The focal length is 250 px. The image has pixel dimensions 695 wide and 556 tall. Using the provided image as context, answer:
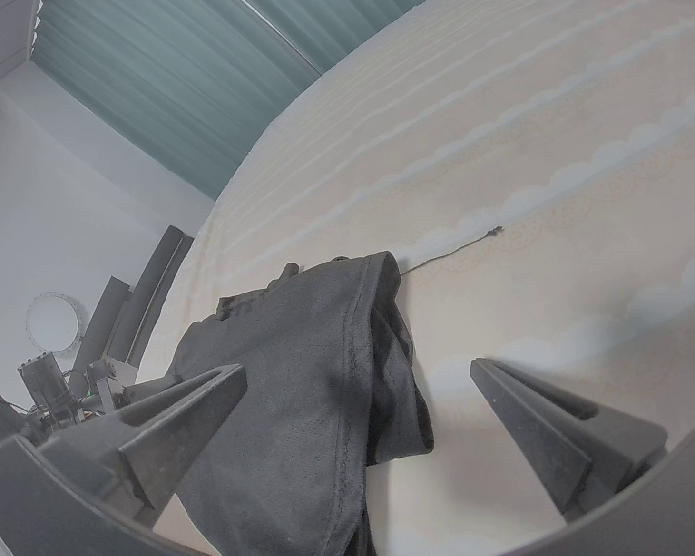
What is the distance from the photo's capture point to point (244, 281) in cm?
30.4

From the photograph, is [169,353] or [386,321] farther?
[169,353]

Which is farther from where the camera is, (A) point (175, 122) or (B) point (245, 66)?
(A) point (175, 122)

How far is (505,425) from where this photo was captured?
6.8cm

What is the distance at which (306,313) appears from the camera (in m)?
0.161

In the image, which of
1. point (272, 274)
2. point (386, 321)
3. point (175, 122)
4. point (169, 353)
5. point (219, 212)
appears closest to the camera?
point (386, 321)

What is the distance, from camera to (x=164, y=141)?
1.596 m

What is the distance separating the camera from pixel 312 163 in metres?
0.340

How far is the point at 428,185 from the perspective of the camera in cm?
16.3

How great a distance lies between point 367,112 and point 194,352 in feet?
1.279

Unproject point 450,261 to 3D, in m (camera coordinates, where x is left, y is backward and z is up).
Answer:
(-0.056, -0.128, 0.008)

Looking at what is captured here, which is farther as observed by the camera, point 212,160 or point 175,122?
point 212,160

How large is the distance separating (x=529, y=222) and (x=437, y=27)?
0.508 meters

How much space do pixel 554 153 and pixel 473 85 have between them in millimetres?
130

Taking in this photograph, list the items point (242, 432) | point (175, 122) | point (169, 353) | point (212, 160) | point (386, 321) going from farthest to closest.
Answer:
1. point (212, 160)
2. point (175, 122)
3. point (169, 353)
4. point (242, 432)
5. point (386, 321)

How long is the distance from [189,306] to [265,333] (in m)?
0.355

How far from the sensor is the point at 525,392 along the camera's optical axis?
0.206 ft

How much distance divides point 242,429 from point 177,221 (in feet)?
7.646

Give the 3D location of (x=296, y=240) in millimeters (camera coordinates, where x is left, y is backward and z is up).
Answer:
(55, -258, 39)

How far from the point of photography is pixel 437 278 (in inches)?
5.12

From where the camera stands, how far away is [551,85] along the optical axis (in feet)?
0.372

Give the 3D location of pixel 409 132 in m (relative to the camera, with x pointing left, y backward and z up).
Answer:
(-0.060, -0.207, 0.138)

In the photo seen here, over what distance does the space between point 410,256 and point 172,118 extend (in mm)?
2226
